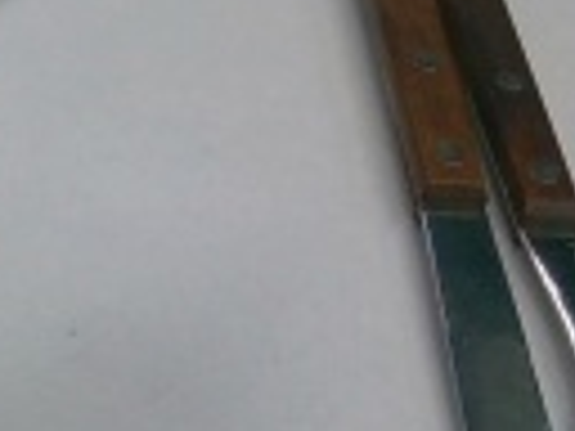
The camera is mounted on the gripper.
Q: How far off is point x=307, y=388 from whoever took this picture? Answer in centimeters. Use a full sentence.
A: The range from the camera to point x=307, y=388 is 15.8 cm.
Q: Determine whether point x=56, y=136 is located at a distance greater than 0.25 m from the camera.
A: no
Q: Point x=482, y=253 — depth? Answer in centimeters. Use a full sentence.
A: Looking through the camera, point x=482, y=253 is about 17.7 cm away.
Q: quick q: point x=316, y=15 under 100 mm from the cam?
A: no
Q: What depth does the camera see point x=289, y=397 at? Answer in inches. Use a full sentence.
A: Relative to the camera, point x=289, y=397 sits at a depth of 6.2 in.
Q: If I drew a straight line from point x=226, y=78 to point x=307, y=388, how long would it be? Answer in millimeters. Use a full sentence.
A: Taking depth into account, point x=226, y=78 and point x=307, y=388 are 79 mm apart.
